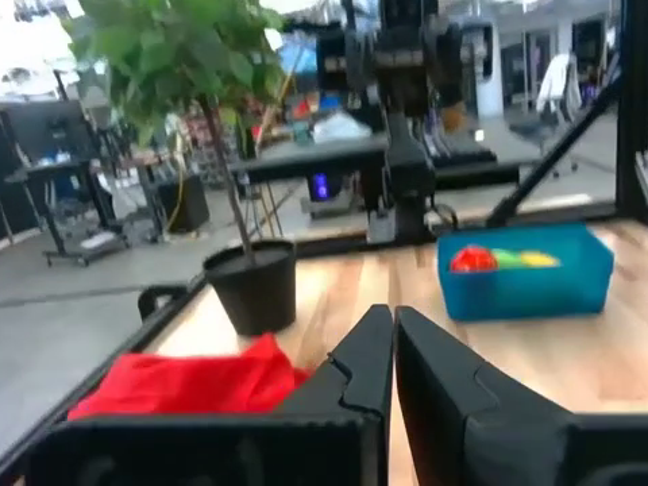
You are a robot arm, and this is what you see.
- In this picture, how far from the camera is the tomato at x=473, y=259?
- Approximately 52.6 centimetres.
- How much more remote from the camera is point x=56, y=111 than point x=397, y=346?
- 433.8 centimetres behind.
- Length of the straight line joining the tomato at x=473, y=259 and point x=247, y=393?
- It's about 30.7 centimetres.
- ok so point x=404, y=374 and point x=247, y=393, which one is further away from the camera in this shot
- Point x=247, y=393.
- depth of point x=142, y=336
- The depth is 61.5 centimetres.
